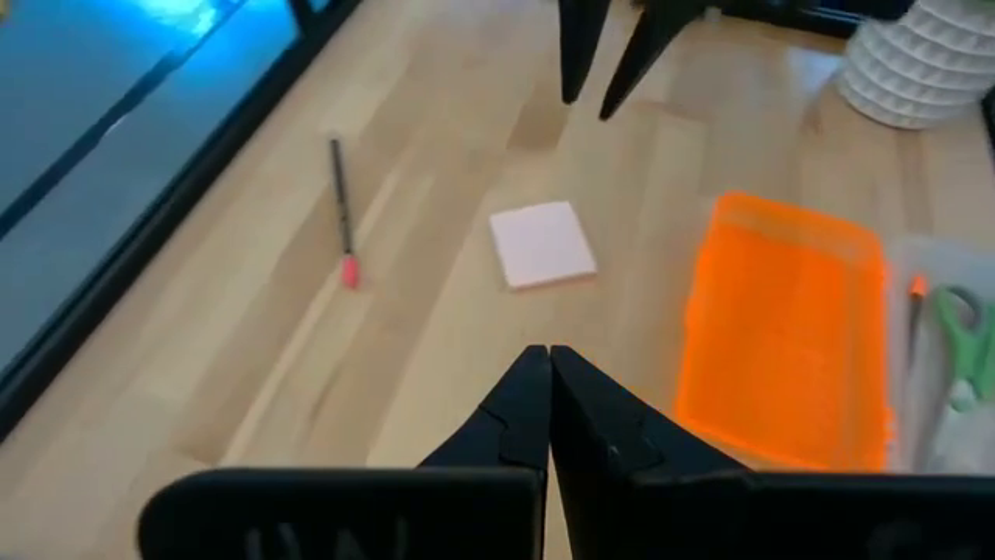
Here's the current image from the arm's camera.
Query: Please tell me the depth of the thin pencil at <341, 203> as seen from the camera. Measure in cm. Roughly is fine.
Result: 45 cm
Query: By how much, and which way, is the thin pencil at <341, 203> off to the side of the gripper (cm)? Roughly is fine.
Result: 16 cm to the left
